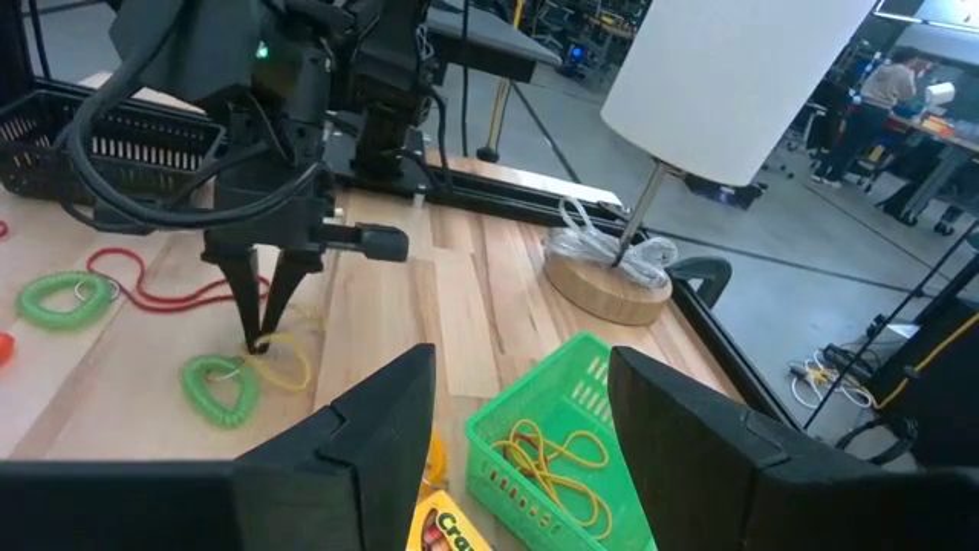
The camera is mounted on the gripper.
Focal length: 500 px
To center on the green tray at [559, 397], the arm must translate right.
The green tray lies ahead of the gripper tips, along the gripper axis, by 23.1 centimetres.
